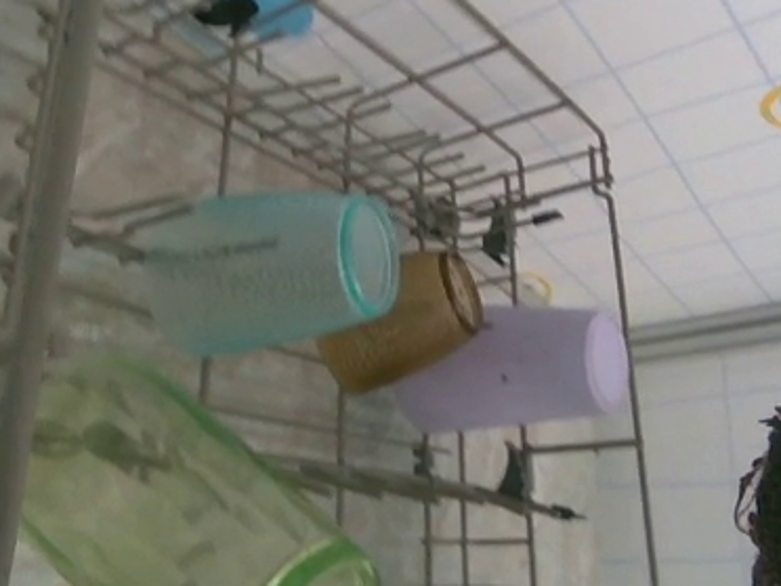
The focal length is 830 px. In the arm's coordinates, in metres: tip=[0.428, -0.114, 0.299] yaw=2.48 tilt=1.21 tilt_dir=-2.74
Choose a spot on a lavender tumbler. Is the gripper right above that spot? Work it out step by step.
Lavender tumbler: at (536, 366)
Spot straight below the gripper: left of the image
Error right in the image ≈ 0.346 m
Error up in the image ≈ 0.108 m
Image right, in the arm's axes = (cos(yaw), sin(yaw)) = (cos(2.48), sin(2.48)) = (-0.789, 0.614)
Image up, in the arm's axes = (-sin(yaw), cos(yaw)) = (-0.614, -0.789)
Move = error right × image right + error up × image up = 0.346 × (-0.789, 0.614) + 0.108 × (-0.614, -0.789) = (-0.339, 0.127) m
New position = tip + move = (0.428, -0.114) + (-0.339, 0.127) = (0.089, 0.013) m
Length of the move = √((-0.339)² + 0.127²) = 0.362 m
Lined up (within 0.02 m)? 0.362 ≥ 0.02, so no
